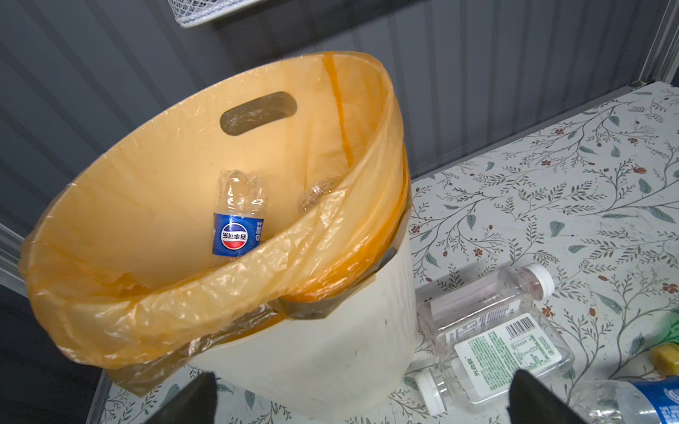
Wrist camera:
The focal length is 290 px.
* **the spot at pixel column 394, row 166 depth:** 0.18 m.
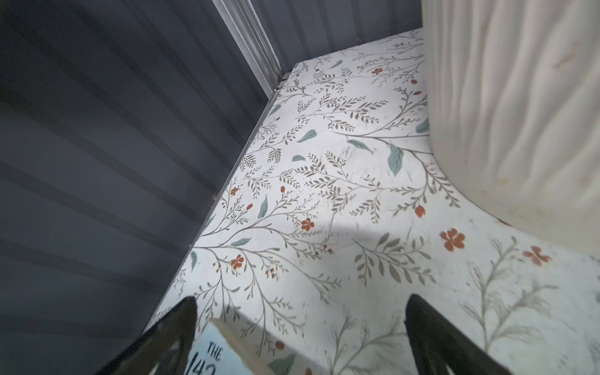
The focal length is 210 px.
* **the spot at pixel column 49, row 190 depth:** 0.22 m.
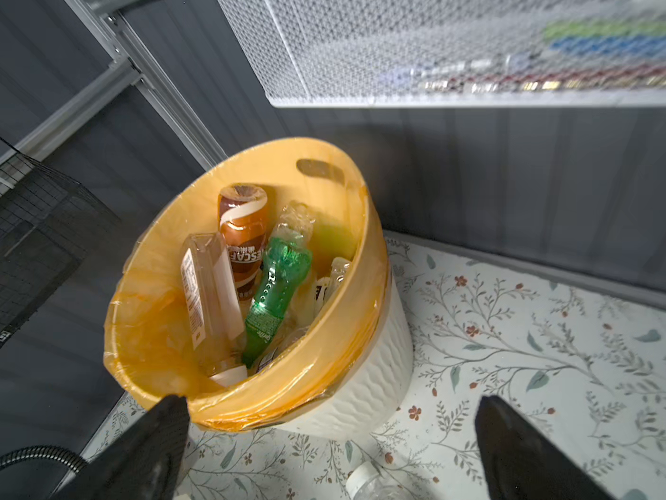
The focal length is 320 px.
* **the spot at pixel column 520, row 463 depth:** 0.08 m.
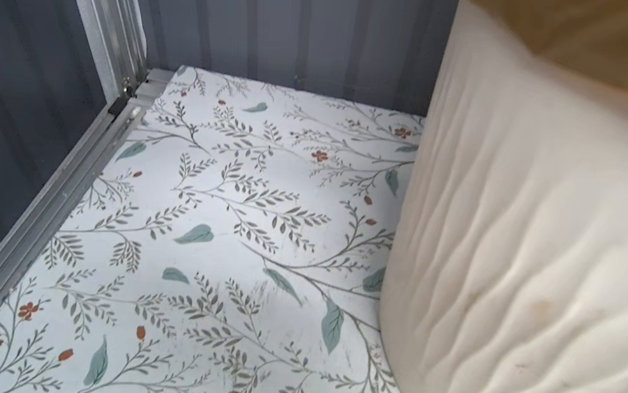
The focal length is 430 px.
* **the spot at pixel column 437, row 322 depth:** 0.21 m.
